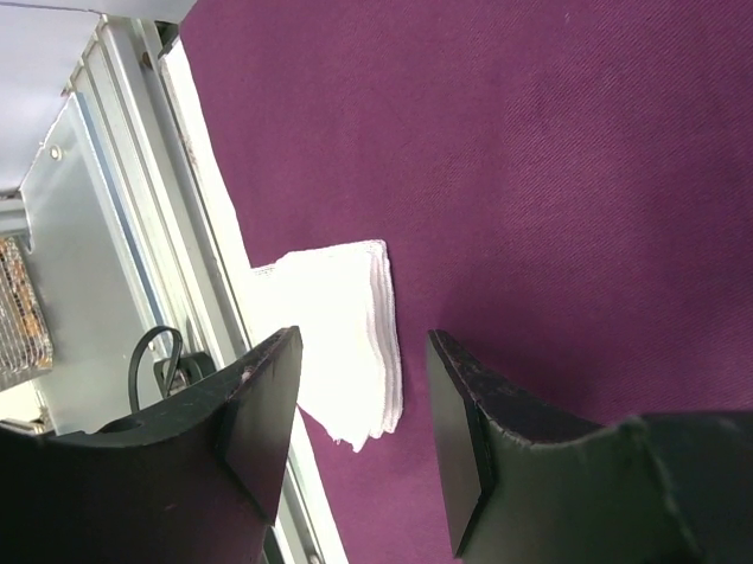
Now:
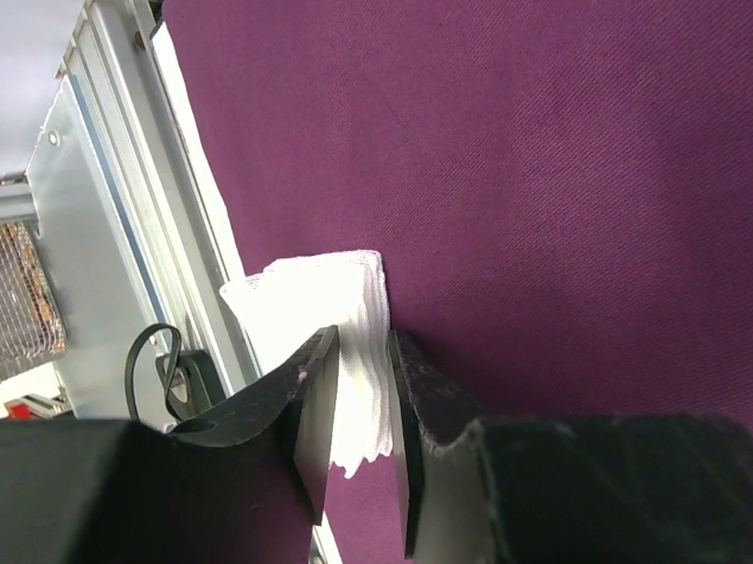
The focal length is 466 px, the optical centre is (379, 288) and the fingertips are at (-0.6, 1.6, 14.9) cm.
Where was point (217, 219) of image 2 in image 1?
[223, 224]
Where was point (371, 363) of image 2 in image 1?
[376, 342]
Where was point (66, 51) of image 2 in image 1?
[74, 70]
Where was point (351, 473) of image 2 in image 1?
[358, 449]
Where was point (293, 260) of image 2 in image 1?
[304, 252]
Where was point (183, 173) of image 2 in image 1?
[186, 183]
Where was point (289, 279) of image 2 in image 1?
[301, 269]
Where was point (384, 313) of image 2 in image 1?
[389, 296]
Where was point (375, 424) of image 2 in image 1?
[382, 400]
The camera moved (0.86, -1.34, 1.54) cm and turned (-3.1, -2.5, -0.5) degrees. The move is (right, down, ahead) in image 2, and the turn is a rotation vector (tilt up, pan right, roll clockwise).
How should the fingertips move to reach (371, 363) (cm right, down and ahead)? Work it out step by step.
In image 1: (376, 342)
Lens distortion: small
Corrected for the turn = (376, 342) rotated by (3.1, 2.5, 0.5) degrees = (396, 317)
Parallax in y = 317 - 363 = -46 px
Pixels from centre = 317 - 288 = 29 px
Depth = (focal length × move down - pixels from centre × move ahead) / parallax = (466 × (-1.34) - 29 × 1.54) / (-46) = (-624.44 - 44.66) / (-46) = -669.1 / (-46) = 14.5 cm
Right of the camera = (x - centre x) × depth / focal length = (371 - 379) × 14.5 / 466 = -0.2 cm
Down from the camera = (y - centre y) × depth / focal length = (363 - 288) × 14.5 / 466 = 2.3 cm
Offset = (right, down, depth) - fingertips = (-0.2, 2.3, 14.5) - (-0.6, 1.6, 14.9) = (0.4, 0.7, -0.4) cm
Is that point where the fingertips would close? yes
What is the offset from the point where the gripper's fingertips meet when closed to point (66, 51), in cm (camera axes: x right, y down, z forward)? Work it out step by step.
In image 1: (74, 70)
Lens distortion: small
Corrected for the turn = (74, 70) rotated by (3.1, 2.5, 0.5) degrees = (97, 42)
Parallax in x = 97 - 66 = 31 px
Pixels from centre = 97 - 379 = -282 px
Depth = (focal length × move right - pixels from centre × move ahead) / parallax = (466 × 0.86 - (-282) × 1.54) / 31 = (400.76 - (-434.28)) / 31 = 835.04 / 31 = 26.9 cm
Right of the camera ≈ -18.3 cm
Down from the camera ≈ -13.9 cm
Offset = (right, down, depth) - fingertips = (-18.3, -13.9, 26.9) - (-0.6, 1.6, 14.9) = (-17.7, -15.5, 12.0) cm
Is that point where the fingertips would close? no
